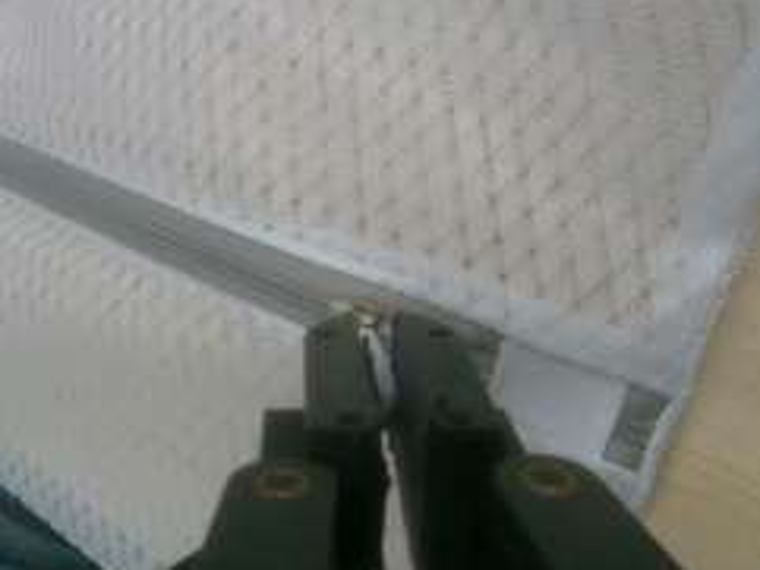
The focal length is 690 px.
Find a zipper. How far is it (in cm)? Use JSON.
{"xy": [304, 291], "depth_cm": 17.1}
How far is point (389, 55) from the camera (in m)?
0.167
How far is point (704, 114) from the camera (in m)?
0.134
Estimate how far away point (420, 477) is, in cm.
7.9
